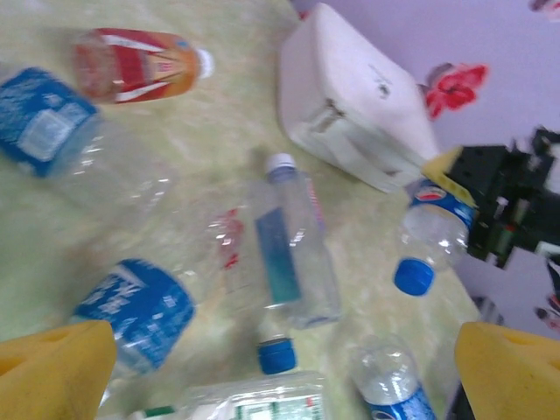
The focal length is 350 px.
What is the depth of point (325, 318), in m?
0.319
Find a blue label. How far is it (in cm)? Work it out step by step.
Location: (41, 111)
Endpoints: (12, 159), (65, 85)
Span in pixels = sqrt((65 - 12)**2 + (159 - 85)**2) = 91 px
Real span ~ 5.9 cm
Depth = focal length * real span / span in pixels = 350 * 5.9 / 91 = 22.7 cm
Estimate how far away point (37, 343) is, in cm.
7.3
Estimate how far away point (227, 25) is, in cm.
49.0
